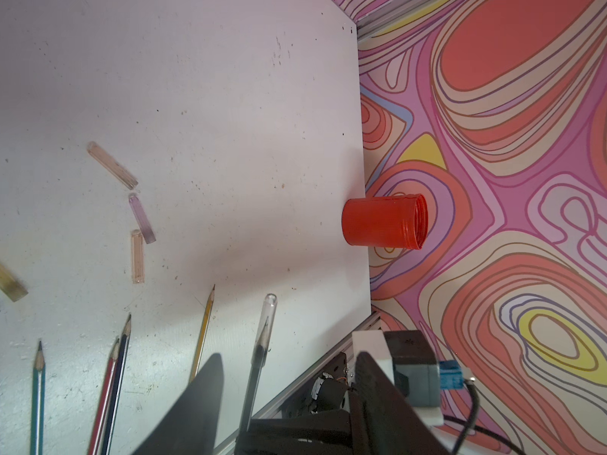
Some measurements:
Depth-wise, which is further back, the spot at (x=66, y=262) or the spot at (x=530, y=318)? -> The spot at (x=530, y=318)
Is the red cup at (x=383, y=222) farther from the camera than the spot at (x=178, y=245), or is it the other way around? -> The red cup at (x=383, y=222)
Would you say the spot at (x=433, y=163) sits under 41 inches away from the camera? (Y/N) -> Y
